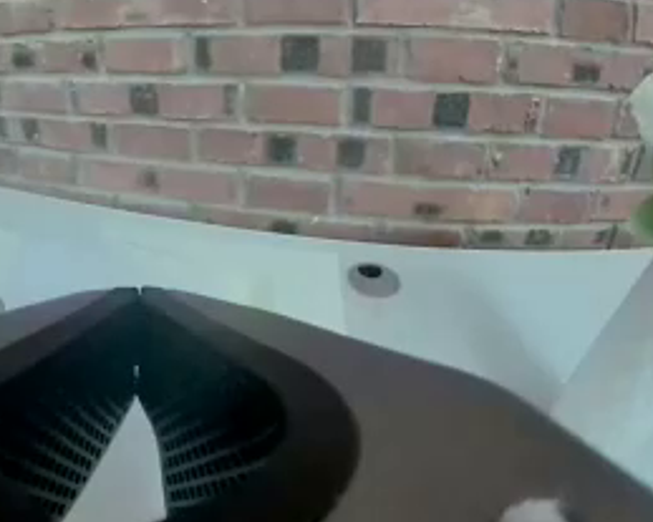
What's the as-the-crow-flies distance from the point at (409,97) to the point at (276,324), in centimetres? Number only. 40.1
From this vantage point, how far off is the point at (409,97), in centimetres? Number only. 43.1
Give me the range from the camera to the point at (271,155). Answer in centimetres. Number only. 46.1
how far is the point at (180,170) from the point at (306,92) in real life
Answer in centimetres. Number only. 19.2
Which is more close to camera, the point at (71,397) or the point at (170,250)? point at (71,397)
The point at (180,170) — depth, in centimetres? Number only. 46.6
Please tell me whether the point at (306,92) or the point at (276,324) is farther from the camera. point at (306,92)
